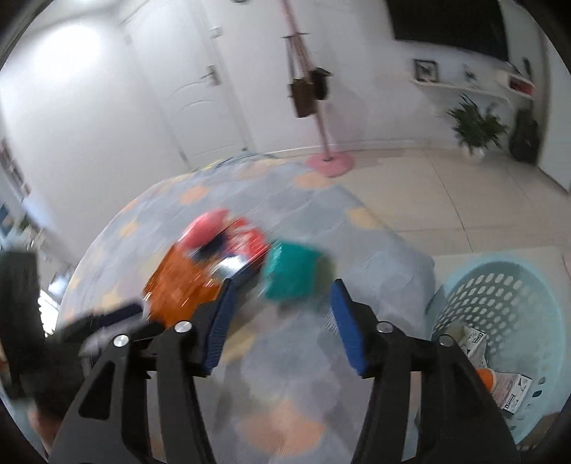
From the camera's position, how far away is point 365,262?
178 mm

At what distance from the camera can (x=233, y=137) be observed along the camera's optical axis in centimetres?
182.7

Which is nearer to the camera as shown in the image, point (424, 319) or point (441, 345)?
point (441, 345)

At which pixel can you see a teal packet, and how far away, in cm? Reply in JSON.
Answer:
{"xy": [293, 273], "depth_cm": 16.4}

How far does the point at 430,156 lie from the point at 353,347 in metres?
1.834

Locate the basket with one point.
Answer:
[500,296]

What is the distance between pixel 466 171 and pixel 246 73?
1.816 m

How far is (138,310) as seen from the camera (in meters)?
0.182

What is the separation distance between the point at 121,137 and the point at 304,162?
1.613m

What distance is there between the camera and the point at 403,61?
1014 mm

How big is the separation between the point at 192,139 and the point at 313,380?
7.414ft

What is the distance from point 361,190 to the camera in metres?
1.325

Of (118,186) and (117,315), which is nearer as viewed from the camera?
(117,315)

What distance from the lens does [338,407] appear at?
107mm

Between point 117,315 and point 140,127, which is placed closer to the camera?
point 117,315

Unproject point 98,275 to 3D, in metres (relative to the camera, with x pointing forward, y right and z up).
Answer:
(0.261, -0.310, -0.071)

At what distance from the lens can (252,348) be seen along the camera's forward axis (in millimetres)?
152

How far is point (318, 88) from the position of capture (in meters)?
1.154

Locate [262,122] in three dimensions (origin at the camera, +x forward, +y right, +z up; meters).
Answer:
(1.669, -0.191, 0.915)
